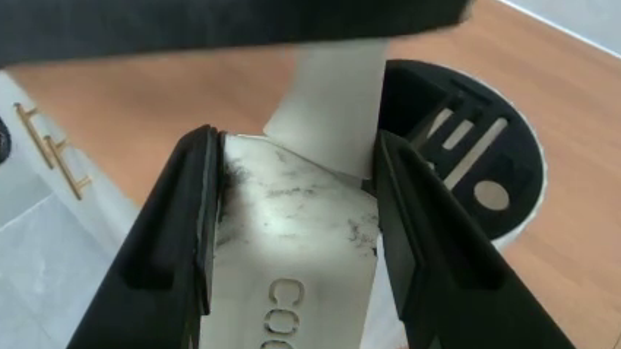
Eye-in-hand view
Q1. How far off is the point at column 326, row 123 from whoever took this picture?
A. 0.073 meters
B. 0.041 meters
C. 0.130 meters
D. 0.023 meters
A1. C. 0.130 meters

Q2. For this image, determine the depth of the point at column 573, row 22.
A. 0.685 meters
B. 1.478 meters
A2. A. 0.685 meters

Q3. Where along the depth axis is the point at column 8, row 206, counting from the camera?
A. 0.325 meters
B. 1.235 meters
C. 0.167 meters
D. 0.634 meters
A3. B. 1.235 meters

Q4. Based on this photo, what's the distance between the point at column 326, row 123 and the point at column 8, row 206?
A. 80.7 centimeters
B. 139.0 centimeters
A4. B. 139.0 centimeters

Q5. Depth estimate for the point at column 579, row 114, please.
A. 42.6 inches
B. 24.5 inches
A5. B. 24.5 inches

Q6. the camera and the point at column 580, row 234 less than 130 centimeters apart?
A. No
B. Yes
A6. B. Yes

